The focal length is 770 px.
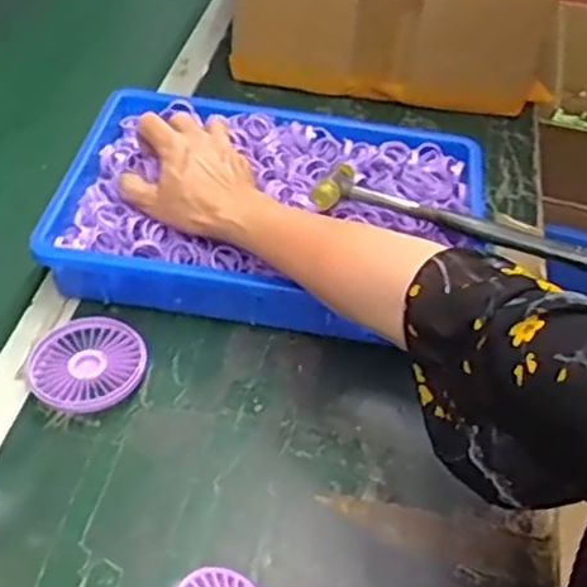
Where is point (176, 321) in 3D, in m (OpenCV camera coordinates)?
(-0.097, 0.024, 0.640)

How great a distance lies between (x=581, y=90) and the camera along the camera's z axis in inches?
46.35

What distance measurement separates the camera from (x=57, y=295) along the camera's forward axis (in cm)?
64.7

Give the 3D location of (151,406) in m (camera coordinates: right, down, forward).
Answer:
(-0.108, 0.086, 0.584)

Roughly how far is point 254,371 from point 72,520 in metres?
0.175

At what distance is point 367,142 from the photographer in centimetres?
74.5

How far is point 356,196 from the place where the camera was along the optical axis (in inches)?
26.76

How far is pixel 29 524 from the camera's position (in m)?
0.510

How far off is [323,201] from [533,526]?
0.303 m

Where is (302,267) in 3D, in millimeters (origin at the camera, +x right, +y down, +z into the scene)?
(7, -19, 552)

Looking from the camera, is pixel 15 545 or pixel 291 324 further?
pixel 291 324

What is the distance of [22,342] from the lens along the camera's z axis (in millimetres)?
617

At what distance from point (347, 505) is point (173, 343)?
18.9 cm

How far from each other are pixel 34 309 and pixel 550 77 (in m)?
0.848

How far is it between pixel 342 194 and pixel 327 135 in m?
0.094

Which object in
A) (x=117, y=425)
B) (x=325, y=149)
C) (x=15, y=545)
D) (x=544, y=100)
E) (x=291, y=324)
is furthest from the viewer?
(x=544, y=100)

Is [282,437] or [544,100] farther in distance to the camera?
[544,100]

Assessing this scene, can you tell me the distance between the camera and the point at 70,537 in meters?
0.509

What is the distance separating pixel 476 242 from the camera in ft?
2.150

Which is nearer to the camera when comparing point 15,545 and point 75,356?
point 15,545

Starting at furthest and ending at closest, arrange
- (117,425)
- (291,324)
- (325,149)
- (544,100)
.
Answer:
(544,100) > (325,149) > (291,324) > (117,425)

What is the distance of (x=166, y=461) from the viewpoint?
554mm

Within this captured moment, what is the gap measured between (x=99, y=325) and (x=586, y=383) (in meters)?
0.390
